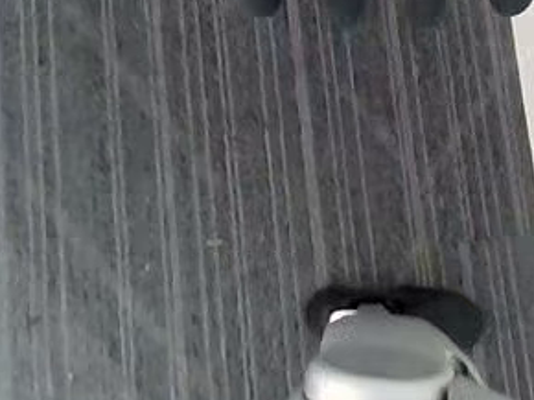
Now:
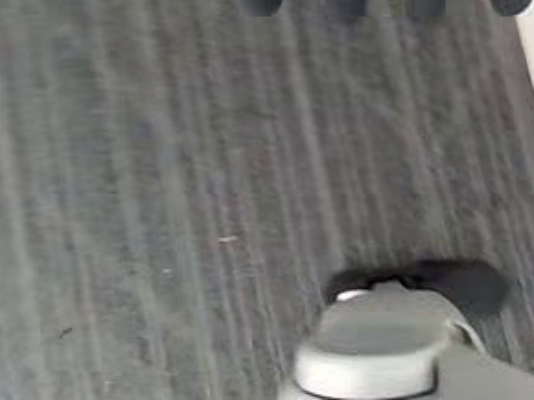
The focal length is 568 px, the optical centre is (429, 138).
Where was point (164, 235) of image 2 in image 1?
[149, 231]
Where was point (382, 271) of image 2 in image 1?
[365, 293]
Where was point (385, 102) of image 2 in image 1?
[384, 124]
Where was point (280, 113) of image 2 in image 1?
[282, 123]
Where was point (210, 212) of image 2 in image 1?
[199, 214]
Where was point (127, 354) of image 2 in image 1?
[96, 349]
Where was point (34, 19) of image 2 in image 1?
out of view
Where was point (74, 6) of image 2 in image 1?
out of view
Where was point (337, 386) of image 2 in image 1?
out of view
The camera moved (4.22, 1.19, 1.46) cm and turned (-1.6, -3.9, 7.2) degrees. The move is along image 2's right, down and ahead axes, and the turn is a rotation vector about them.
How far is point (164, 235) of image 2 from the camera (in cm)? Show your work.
In image 1: (149, 231)
Lens distortion: small
With the camera's turn undone = (149, 231) rotated by (1.6, 3.9, -7.2) degrees = (209, 243)
Shift in x = 209 − 164 = 45 px
Pixels from centre = 209 − 429 = -220 px
Depth = (focal length × move right − pixels from centre × move ahead) / shift = (568 × 4.22 − (-220) × 1.46) / 45 = (2396.96 − (-321.2)) / 45 = 2718.16 / 45 = 60.4 cm
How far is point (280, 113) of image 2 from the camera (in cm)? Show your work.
In image 1: (282, 123)
Lens distortion: small
With the camera's turn undone = (282, 123) rotated by (1.6, 3.9, -7.2) degrees = (321, 123)
Shift in x = 321 − 280 = 41 px
Pixels from centre = 321 − 429 = -108 px
Depth = (focal length × move right − pixels from centre × move ahead) / shift = (568 × 4.22 − (-108) × 1.46) / 41 = (2396.96 − (-157.68)) / 41 = 2554.64 / 41 = 62.3 cm
